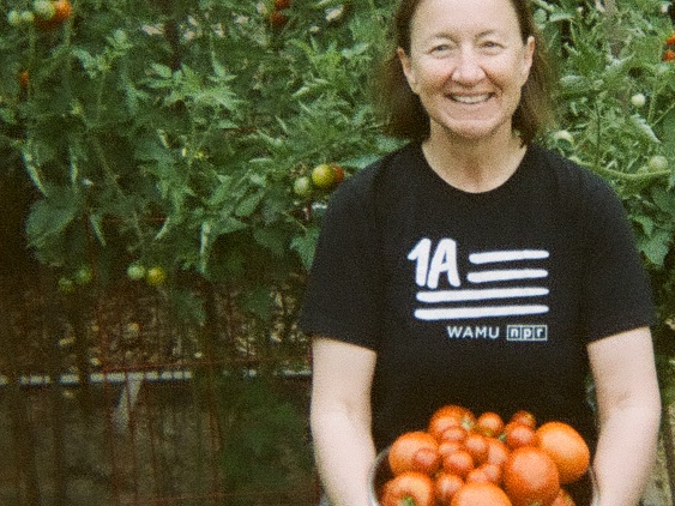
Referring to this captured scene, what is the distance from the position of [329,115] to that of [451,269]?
0.37 metres

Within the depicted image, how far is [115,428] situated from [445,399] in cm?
147

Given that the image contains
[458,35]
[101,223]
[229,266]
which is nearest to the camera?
[458,35]

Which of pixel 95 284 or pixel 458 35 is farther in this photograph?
pixel 95 284

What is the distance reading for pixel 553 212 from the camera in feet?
6.24

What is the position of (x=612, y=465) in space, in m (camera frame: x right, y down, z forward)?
(0.36, 0.28, 1.84)

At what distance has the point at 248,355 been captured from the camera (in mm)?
3294

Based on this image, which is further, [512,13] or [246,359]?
[246,359]

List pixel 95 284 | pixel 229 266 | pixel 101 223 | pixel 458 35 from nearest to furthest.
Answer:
pixel 458 35
pixel 229 266
pixel 101 223
pixel 95 284

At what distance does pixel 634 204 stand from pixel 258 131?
60 centimetres

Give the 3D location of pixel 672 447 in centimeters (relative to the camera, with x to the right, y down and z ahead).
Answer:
(68, 40, 281)

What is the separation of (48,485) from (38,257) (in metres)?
0.98

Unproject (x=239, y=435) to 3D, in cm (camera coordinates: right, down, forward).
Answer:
(-18, 33, 261)

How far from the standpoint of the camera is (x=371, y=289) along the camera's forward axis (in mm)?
1928

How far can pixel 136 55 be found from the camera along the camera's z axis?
2363 mm

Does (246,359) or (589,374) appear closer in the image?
(589,374)

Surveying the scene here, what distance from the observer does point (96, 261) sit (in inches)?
95.9

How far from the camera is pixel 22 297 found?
11.8ft

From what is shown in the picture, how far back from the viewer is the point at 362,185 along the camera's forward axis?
1.95 metres

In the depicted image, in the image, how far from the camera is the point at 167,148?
2218mm

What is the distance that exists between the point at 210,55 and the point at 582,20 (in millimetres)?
687

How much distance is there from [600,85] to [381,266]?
437 mm

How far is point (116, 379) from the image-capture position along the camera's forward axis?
3479 millimetres
